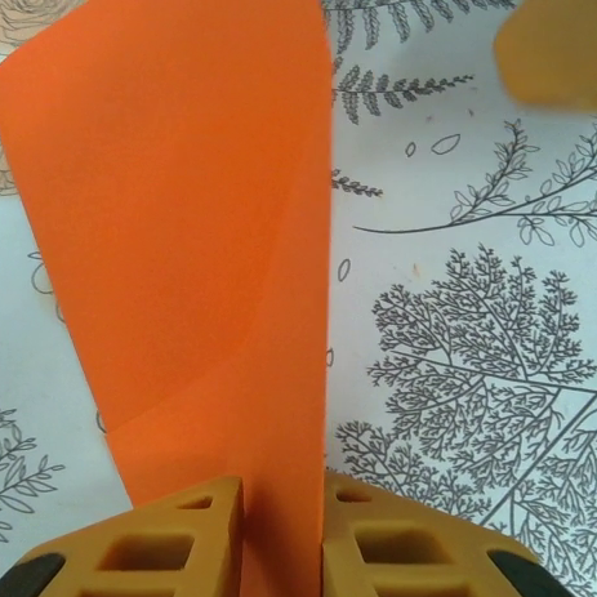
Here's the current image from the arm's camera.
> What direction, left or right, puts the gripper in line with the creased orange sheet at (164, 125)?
left
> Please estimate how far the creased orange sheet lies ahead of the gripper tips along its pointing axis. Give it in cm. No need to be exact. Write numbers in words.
seven centimetres
